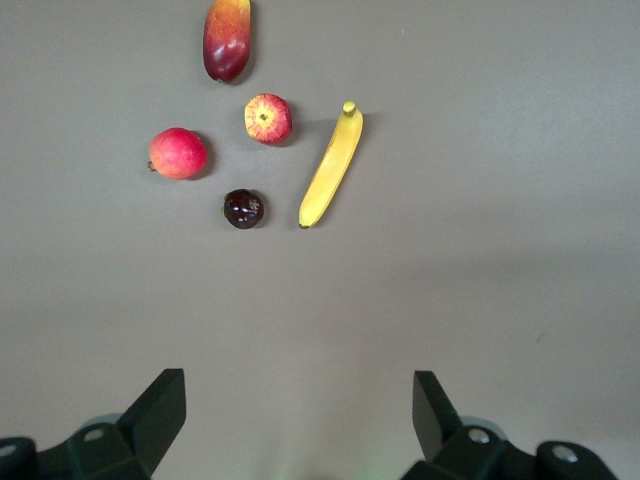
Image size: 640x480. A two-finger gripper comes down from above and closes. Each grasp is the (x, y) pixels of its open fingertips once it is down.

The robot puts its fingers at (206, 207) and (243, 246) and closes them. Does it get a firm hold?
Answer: No

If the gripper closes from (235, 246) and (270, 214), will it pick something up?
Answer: No

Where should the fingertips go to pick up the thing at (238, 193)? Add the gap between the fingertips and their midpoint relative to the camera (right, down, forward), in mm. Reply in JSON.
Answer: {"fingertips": [[238, 182], [254, 232]], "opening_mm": 81, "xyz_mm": [-119, -56, 602]}

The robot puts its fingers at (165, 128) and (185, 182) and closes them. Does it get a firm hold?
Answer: Yes

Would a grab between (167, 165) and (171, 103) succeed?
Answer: No

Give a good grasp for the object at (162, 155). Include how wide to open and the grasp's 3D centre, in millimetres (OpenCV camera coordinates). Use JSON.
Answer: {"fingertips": [[177, 184], [182, 123]], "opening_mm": 90, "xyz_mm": [-213, -134, 574]}

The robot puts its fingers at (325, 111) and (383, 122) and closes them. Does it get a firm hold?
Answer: No

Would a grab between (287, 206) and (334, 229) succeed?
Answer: No

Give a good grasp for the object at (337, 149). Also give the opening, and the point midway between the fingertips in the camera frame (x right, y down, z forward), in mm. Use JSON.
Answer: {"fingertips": [[313, 164], [348, 181]], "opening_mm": 59, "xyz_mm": [12, -110, 595]}

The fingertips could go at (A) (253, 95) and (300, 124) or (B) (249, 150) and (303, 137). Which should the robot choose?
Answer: A

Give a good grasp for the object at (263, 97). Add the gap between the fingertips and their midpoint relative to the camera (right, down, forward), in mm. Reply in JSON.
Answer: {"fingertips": [[243, 122], [298, 120]], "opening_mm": 81, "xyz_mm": [-76, -179, 565]}

